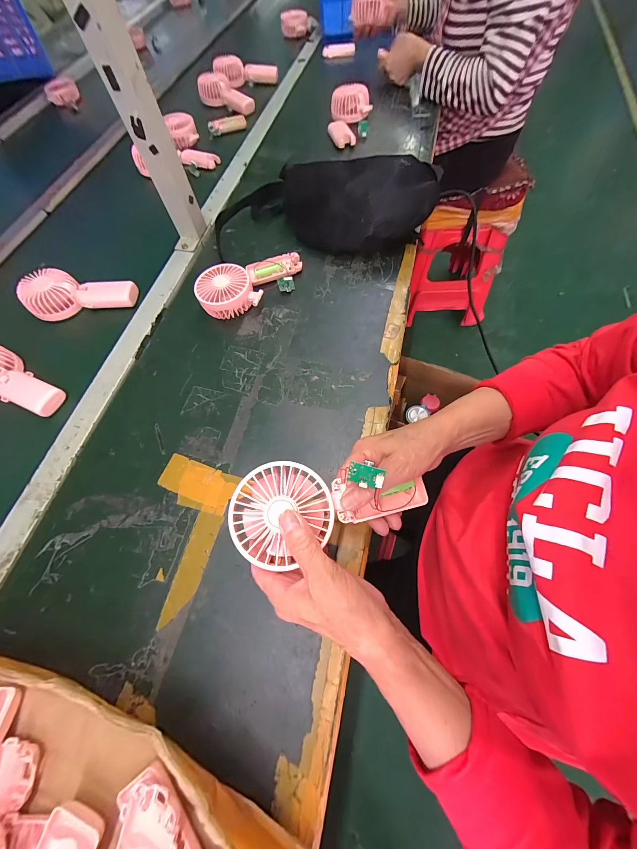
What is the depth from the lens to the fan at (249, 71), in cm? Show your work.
Edge pixels: (212, 65), (277, 82)
Actual span across the view ≈ 18.4 cm
Span in pixels = √((277 - 212)² + (82 - 65)²) = 67 px
Focal length ≈ 300 px
Depth = focal length · actual span / span in pixels = 300 · 18.4 / 67 = 82.4 cm
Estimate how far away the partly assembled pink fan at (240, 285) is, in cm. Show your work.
Edge pixels: (198, 302), (300, 258)
Actual span across the view ≈ 18.3 cm
Span in pixels = √((300 - 198)² + (302 - 258)²) = 111 px
Depth = focal length · actual span / span in pixels = 300 · 18.3 / 111 = 49.5 cm
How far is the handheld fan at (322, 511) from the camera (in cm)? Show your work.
Edge pixels: (250, 563), (420, 479)
Actual span across the view ≈ 16.4 cm
Span in pixels = √((420 - 250)² + (563 - 479)²) = 190 px
Depth = focal length · actual span / span in pixels = 300 · 16.4 / 190 = 25.9 cm
